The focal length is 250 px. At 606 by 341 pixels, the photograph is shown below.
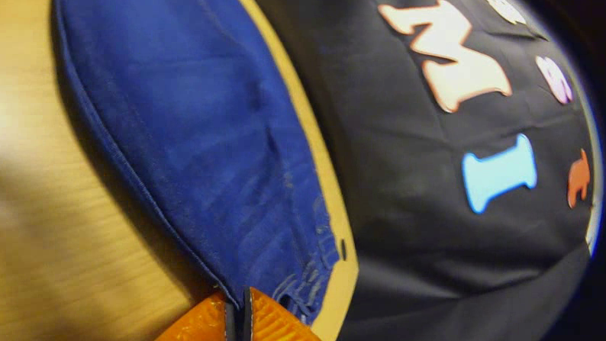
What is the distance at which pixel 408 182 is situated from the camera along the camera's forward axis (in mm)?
598

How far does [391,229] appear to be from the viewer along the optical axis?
63.9 cm

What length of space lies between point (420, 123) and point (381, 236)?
360 millimetres

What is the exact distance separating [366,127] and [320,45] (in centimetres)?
26.2

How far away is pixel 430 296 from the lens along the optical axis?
24.16 inches

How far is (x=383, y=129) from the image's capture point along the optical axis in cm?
58.8

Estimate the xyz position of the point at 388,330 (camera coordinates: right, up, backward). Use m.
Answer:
(0.323, -0.560, -0.597)

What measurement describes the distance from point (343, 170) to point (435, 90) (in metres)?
0.348

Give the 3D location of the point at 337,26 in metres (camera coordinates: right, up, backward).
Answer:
(0.116, 0.410, -0.516)

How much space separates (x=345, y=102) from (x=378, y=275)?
58.0 centimetres

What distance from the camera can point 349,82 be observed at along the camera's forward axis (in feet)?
1.859

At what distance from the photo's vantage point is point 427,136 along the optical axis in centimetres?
55.7

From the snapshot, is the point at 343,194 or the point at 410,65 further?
the point at 343,194

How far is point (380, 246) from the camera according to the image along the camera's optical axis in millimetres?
667

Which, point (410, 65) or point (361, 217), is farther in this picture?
point (361, 217)

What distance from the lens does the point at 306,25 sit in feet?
1.775

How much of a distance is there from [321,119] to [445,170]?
358mm

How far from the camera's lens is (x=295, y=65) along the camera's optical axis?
593 millimetres

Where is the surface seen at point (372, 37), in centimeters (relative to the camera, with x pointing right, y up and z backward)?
(19.5, 36.3, -50.0)

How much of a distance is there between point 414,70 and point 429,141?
0.196m
